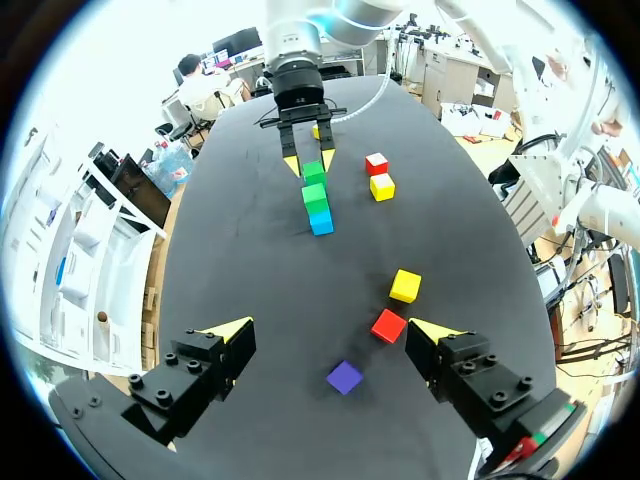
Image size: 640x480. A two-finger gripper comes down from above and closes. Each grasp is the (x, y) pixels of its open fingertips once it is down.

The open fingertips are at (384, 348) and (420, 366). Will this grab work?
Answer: No

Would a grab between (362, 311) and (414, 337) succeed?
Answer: Yes

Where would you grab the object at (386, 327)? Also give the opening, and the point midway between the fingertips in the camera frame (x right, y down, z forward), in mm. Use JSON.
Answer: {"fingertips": [[369, 316], [404, 338]], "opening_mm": 53, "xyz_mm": [70, 102, 238]}

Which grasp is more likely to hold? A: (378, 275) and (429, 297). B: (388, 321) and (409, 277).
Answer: A

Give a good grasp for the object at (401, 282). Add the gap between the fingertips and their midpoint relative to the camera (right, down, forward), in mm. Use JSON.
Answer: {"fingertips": [[384, 282], [421, 295]], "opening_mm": 53, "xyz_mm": [95, 57, 257]}

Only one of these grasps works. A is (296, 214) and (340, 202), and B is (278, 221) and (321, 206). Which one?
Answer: A

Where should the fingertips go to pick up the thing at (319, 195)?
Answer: [[302, 215], [336, 206]]

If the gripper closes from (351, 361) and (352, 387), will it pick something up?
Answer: No

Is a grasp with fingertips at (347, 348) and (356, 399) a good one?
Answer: Yes

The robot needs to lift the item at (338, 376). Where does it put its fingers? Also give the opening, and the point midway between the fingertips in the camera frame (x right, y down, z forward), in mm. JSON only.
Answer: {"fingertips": [[330, 361], [361, 389]], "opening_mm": 53, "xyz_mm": [19, 156, 217]}

